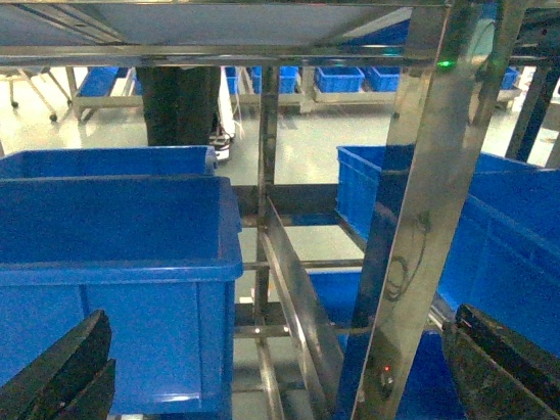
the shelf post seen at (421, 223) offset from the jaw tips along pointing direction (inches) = 5.2
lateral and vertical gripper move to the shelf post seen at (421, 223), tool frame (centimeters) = 9.4 right, then 5.3 down
